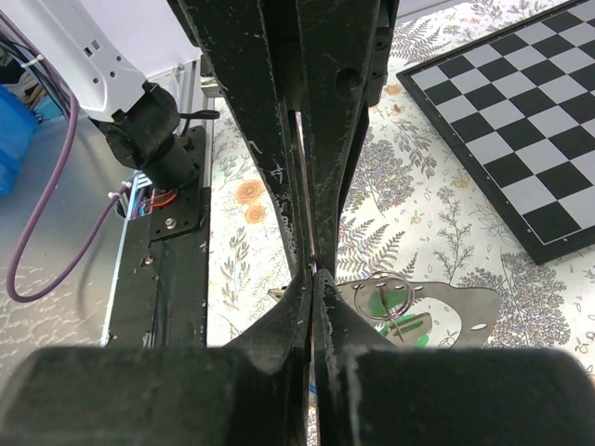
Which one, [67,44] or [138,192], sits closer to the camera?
[67,44]

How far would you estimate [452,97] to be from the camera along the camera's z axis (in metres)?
0.478

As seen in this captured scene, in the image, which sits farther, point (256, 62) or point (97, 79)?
point (97, 79)

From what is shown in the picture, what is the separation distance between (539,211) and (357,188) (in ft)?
0.626

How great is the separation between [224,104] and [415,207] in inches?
14.72

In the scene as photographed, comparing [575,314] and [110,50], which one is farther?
[110,50]

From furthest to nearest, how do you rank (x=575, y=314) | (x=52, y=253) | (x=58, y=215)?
1. (x=58, y=215)
2. (x=52, y=253)
3. (x=575, y=314)

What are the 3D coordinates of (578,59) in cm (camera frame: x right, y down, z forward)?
(32.4, -18.8, 44.7)

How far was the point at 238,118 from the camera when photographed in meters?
0.123

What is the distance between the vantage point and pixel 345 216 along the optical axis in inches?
17.80

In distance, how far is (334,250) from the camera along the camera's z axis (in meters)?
0.148

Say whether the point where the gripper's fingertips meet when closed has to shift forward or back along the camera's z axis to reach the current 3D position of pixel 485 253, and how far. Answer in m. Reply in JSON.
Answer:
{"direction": "forward", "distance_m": 0.226}

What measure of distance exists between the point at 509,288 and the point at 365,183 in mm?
193

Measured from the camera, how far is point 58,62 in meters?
0.394

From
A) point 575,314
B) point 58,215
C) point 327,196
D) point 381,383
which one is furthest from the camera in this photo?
point 58,215

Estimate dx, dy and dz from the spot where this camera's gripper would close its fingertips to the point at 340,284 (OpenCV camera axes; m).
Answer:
(0.038, 0.043, 0.257)

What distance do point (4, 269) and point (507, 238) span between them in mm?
660

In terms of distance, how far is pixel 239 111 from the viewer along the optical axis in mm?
122

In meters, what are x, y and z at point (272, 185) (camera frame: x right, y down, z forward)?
(-0.008, -0.013, 0.135)

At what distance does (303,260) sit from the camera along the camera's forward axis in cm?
14.8

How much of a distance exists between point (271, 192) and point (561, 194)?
34.1 cm

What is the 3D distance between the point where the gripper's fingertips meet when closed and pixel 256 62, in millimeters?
76

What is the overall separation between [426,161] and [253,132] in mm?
374

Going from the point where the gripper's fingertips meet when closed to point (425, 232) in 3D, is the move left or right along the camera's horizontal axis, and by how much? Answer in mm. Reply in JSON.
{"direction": "right", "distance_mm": 126}

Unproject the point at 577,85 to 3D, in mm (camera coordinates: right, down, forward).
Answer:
(309, -152, 427)

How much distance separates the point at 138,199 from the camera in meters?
0.582

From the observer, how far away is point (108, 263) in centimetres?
52.7
